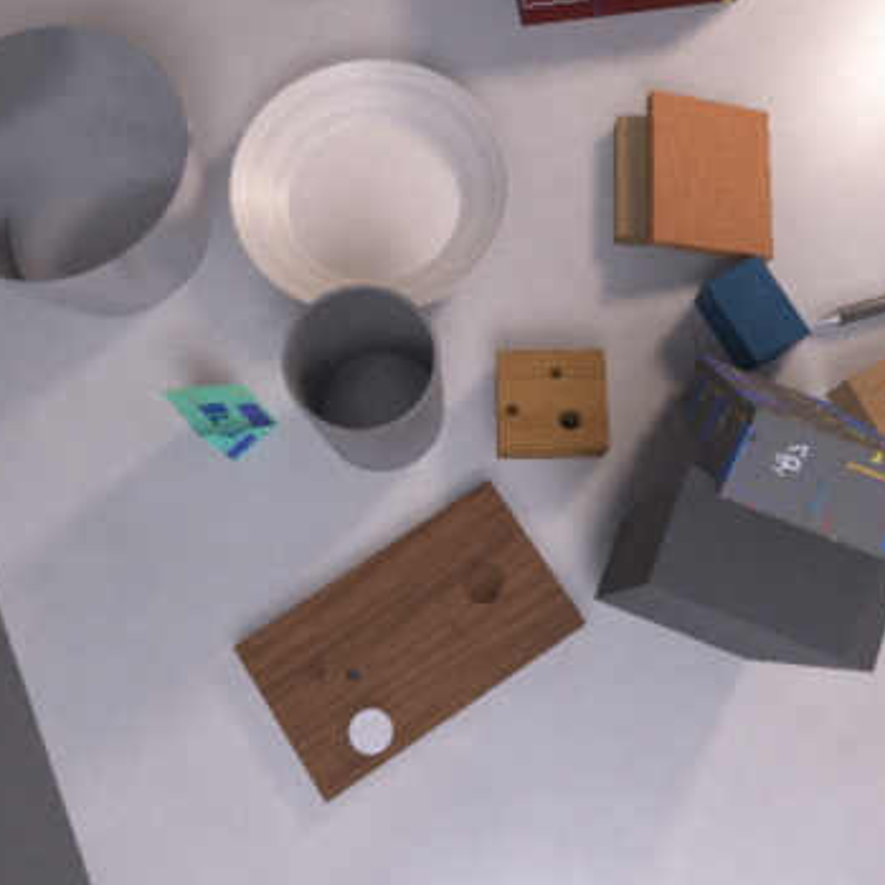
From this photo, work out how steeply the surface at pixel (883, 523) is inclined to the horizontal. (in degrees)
25
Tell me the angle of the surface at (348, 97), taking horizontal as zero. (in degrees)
34
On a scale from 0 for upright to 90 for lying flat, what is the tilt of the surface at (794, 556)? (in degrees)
90
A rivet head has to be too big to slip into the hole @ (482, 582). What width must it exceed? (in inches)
1
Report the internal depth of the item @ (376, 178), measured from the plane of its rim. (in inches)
1
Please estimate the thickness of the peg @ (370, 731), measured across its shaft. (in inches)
1
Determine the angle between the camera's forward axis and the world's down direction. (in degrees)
13
